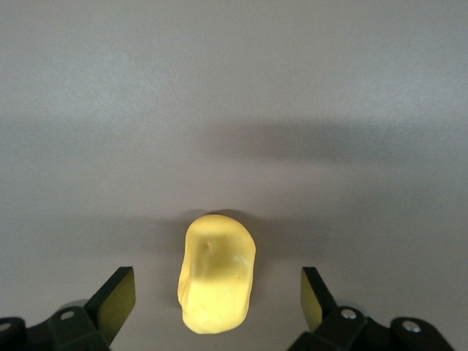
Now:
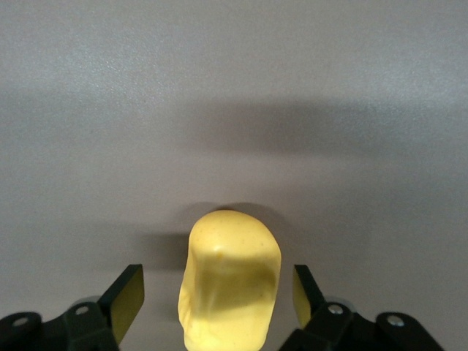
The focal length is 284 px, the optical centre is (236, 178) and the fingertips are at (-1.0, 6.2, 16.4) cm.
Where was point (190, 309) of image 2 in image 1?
[186, 291]
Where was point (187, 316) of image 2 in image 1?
[184, 296]
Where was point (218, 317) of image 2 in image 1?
[207, 295]
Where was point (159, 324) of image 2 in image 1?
[161, 308]
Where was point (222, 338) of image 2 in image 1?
[211, 312]
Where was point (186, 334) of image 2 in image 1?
[184, 310]
